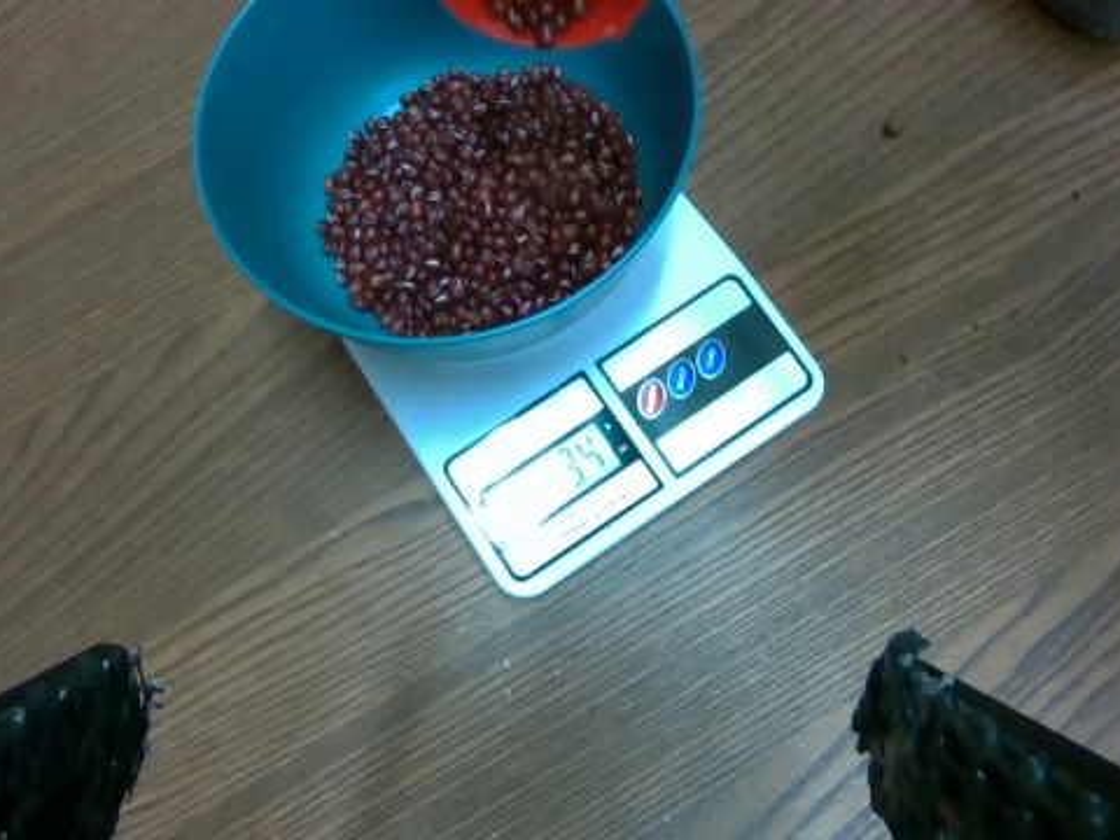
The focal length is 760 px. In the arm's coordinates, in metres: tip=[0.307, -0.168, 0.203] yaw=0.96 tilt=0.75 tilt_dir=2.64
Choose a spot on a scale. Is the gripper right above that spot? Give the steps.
Scale: pixel (568, 477)
Spot straight below the gripper: (564, 663)
Offset right in the image ≈ 0.004 m
Offset up in the image ≈ 0.070 m
Image right, in the arm's axes = (cos(yaw), sin(yaw)) = (cos(0.96), sin(0.96)) = (0.574, 0.819)
Image up, in the arm's axes = (-sin(yaw), cos(yaw)) = (-0.819, 0.574)
Move = offset right × image right + offset up × image up = 0.004 × (0.574, 0.819) + 0.070 × (-0.819, 0.574) = (-0.055, 0.043) m
Goal = tip + move = (0.307, -0.168) + (-0.055, 0.043) = (0.252, -0.125) m
Length of the move = √((-0.055)² + 0.043²) = 0.070 m
Lined up (within 0.02 m)? 0.070 ≥ 0.02, so no
